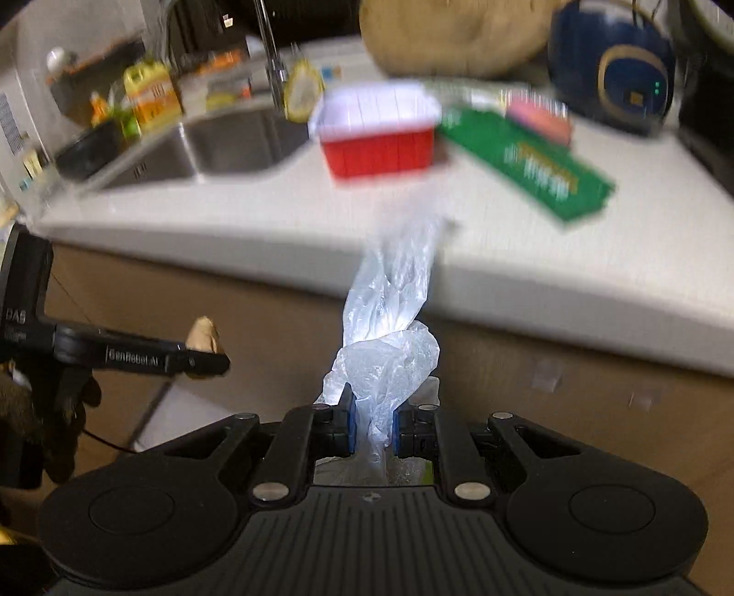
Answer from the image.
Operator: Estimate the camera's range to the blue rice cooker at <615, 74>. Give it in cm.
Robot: Depth: 27.7 centimeters.
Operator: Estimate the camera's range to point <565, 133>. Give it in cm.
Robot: Depth: 29.2 centimeters.
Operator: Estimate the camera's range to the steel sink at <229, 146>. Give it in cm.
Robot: Depth: 77.4 centimeters.
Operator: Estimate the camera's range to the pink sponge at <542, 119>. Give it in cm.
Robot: Depth: 28.8 centimeters.
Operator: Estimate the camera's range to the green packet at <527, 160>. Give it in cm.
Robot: Depth: 26.0 centimeters.
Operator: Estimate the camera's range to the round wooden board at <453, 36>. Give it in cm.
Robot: Depth: 45.7 centimeters.
